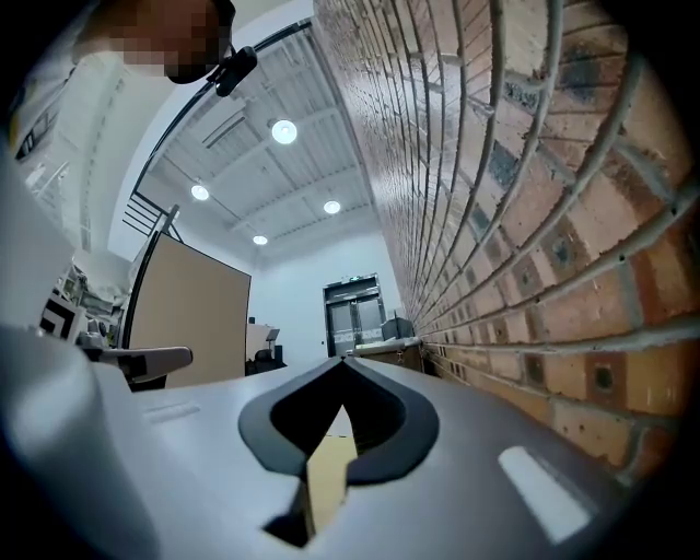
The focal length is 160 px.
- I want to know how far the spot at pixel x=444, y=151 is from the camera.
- Approximately 247 mm.
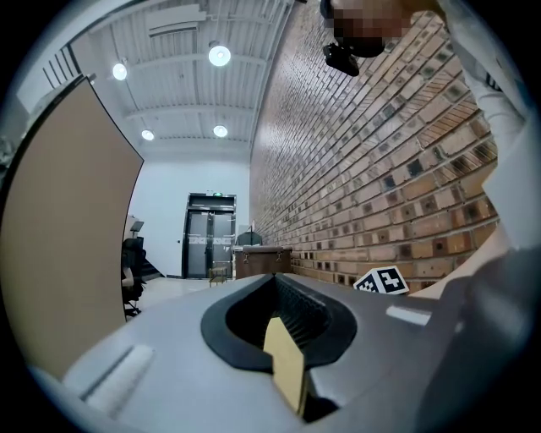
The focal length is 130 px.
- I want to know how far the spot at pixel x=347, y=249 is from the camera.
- Approximately 531 mm.
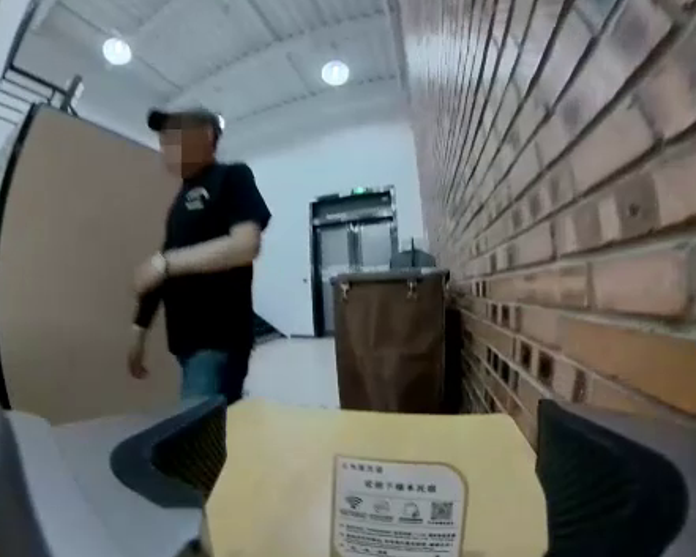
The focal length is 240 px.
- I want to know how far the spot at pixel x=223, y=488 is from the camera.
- Approximately 250 mm.
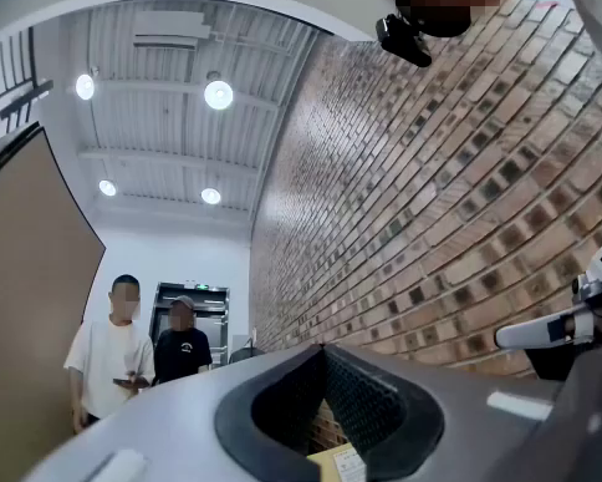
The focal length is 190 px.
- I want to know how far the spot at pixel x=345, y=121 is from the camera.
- Approximately 1056 mm.
